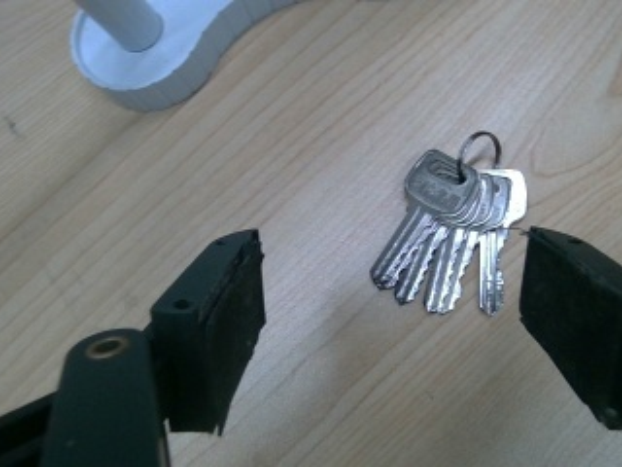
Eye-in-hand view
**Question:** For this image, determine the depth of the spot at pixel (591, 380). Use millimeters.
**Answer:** 72 mm.

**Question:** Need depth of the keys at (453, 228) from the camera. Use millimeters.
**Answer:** 144 mm.

